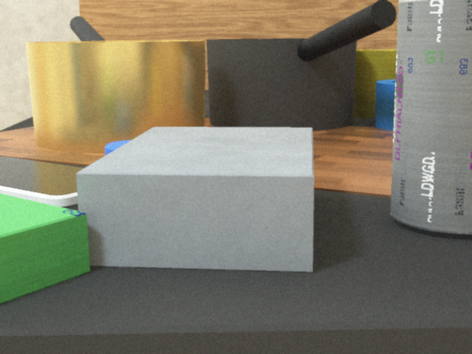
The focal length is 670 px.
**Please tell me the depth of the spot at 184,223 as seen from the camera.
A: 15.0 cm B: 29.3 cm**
B

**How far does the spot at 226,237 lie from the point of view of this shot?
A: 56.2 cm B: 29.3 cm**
B

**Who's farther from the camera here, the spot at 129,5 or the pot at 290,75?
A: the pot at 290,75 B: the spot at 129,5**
B

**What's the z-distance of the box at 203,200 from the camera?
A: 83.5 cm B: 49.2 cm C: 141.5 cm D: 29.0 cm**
D

